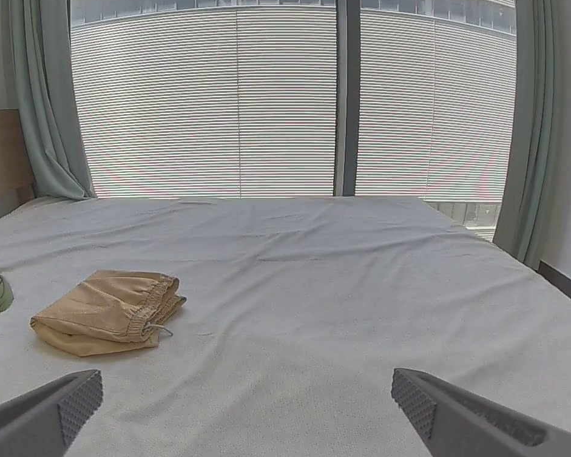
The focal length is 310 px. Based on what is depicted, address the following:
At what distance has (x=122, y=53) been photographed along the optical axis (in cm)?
127.1

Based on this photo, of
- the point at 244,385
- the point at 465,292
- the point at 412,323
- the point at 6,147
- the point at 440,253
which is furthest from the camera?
the point at 6,147

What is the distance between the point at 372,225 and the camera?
1110mm

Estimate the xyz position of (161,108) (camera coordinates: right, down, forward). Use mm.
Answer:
(-594, -585, 1390)

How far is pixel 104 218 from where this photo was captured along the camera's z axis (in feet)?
3.59

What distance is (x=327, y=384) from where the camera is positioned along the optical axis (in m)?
0.43

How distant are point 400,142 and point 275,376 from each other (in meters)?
1.36

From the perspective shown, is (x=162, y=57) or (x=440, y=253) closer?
(x=440, y=253)

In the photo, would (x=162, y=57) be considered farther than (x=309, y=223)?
Yes

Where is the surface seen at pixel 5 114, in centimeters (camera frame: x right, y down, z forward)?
(-129.8, -53.2, 106.7)

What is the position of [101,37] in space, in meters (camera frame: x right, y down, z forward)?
(-0.883, -0.943, 1.224)

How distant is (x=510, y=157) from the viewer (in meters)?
1.45

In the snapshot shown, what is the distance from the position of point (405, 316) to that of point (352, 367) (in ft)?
0.62

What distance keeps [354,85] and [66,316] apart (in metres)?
1.39

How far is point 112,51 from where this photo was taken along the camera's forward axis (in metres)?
1.26

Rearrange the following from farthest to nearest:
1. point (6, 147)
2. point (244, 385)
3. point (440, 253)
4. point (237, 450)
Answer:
point (6, 147) → point (440, 253) → point (244, 385) → point (237, 450)

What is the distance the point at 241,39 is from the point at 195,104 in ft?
1.28

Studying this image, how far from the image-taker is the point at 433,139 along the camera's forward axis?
1.50m

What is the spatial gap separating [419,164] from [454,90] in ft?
1.39

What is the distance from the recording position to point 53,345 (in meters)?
0.44

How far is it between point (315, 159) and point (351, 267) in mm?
917

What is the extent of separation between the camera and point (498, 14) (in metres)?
1.31

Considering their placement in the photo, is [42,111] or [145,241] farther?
[42,111]
